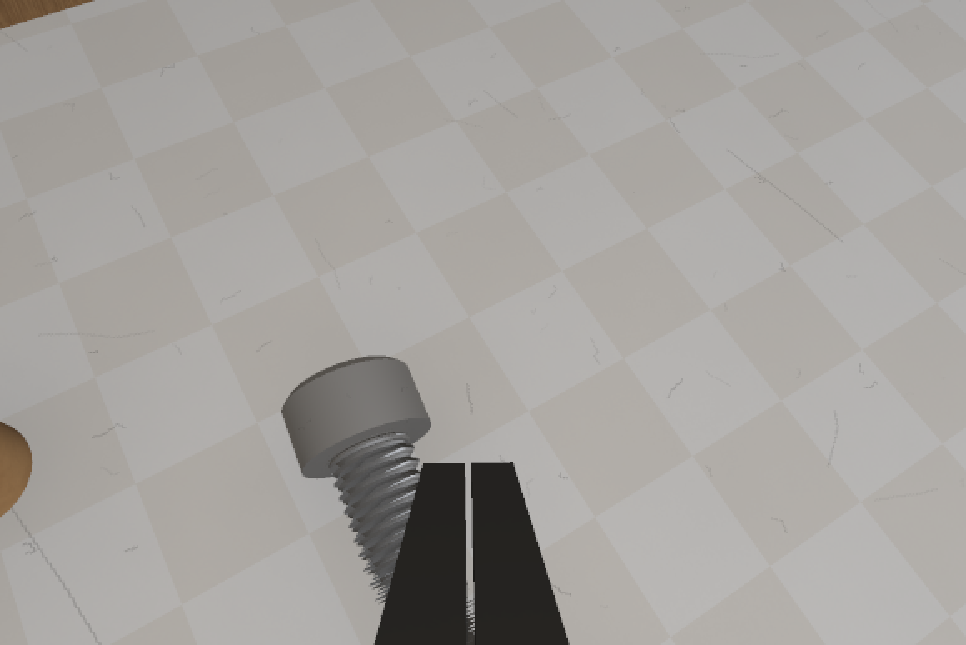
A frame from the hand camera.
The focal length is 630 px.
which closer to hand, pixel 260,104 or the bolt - The bolt.
